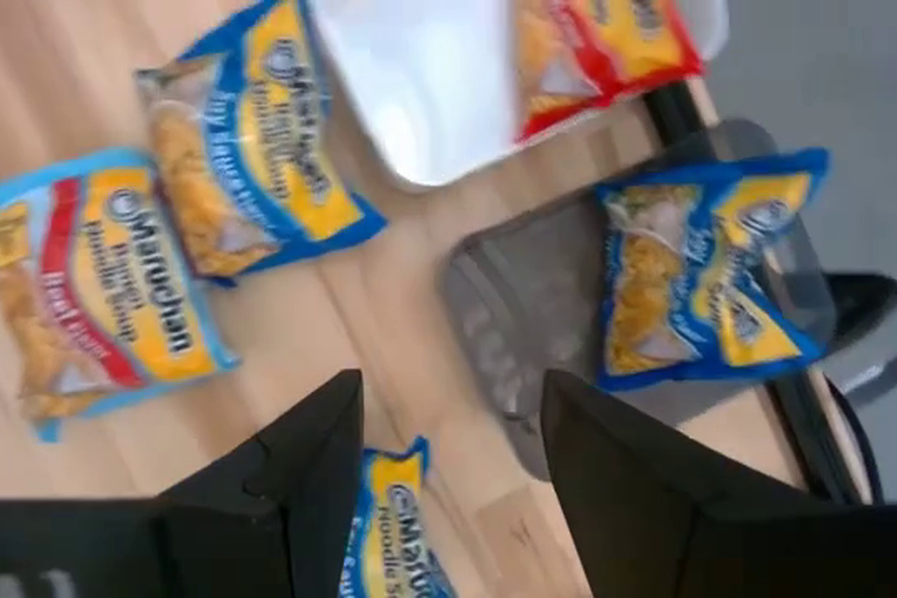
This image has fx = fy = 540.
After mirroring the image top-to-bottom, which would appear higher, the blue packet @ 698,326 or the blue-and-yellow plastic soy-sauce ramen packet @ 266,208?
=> the blue packet
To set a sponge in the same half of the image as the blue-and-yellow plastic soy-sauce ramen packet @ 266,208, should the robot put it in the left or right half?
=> left
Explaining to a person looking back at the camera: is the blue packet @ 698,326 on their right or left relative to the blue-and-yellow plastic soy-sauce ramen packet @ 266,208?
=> left
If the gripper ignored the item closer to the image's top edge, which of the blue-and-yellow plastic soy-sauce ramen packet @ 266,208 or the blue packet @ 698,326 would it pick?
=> the blue packet
